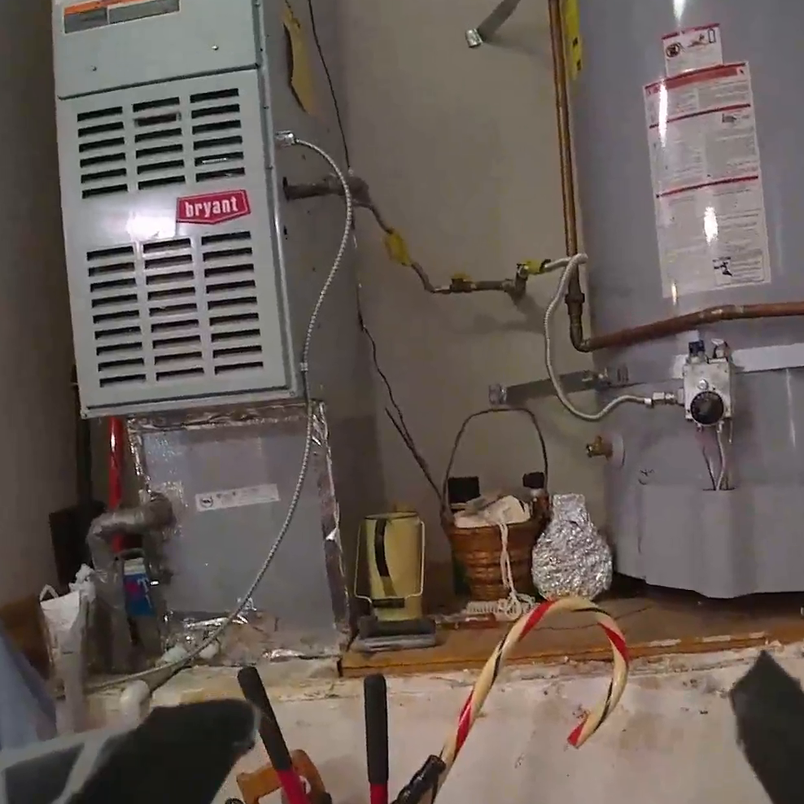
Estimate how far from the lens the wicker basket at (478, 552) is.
about 1544 mm

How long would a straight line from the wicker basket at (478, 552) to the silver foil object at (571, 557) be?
about 190 mm

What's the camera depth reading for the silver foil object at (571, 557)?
about 1578 mm

